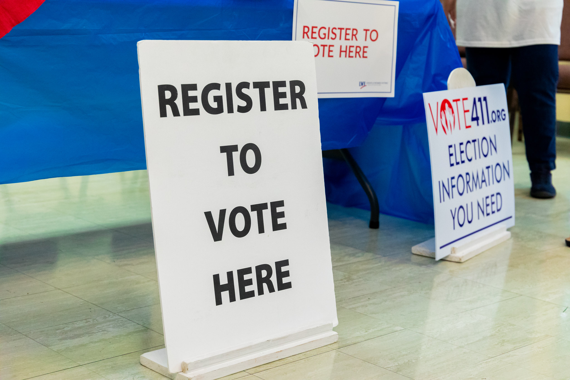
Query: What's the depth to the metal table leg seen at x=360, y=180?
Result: ~144.7 inches
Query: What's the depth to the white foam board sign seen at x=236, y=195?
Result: ~97.2 inches
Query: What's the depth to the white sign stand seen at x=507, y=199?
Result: ~139.8 inches
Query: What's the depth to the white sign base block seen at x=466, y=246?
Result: ~129.1 inches
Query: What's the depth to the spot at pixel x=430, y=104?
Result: ~123.3 inches
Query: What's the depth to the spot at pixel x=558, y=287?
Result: ~117.4 inches
